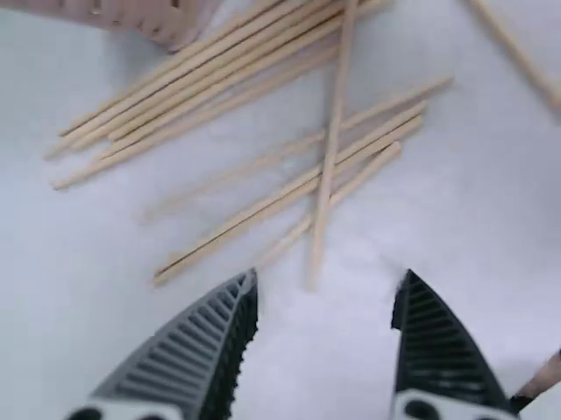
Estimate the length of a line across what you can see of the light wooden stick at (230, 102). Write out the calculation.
True size ≈ 19.5 cm
Opposite edges: (59, 188), (337, 50)
Apparent size = sqrt((337 - 59)^2 + (188 - 50)^2) = 310 px
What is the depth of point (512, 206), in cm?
21.2
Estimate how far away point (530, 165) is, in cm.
20.6
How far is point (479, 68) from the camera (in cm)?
20.1
